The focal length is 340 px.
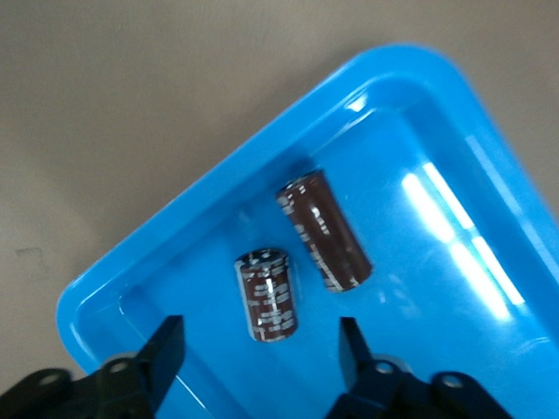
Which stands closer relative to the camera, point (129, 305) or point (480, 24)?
point (480, 24)

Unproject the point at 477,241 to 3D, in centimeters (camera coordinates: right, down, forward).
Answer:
(10.8, 1.6, 18.6)

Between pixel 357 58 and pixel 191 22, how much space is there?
9.6 centimetres

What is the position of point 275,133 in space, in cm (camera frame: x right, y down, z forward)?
(-0.3, -3.7, 15.6)

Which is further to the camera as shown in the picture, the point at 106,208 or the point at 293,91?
the point at 106,208

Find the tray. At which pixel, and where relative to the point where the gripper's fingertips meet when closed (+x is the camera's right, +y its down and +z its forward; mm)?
[219,175], offset (-20, -81, -1)

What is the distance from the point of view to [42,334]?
24.4 cm

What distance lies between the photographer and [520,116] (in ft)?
0.565

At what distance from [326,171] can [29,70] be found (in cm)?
18.4

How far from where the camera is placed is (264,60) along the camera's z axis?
181mm

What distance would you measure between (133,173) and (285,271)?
11.0cm

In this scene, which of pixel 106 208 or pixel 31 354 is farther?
pixel 31 354

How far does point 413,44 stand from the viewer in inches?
6.69

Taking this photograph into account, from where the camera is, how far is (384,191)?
186mm

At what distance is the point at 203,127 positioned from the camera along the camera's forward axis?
0.193 metres

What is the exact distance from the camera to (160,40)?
18.5cm

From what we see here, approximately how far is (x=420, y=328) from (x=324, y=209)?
0.101 metres

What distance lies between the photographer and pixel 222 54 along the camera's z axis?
0.183 metres
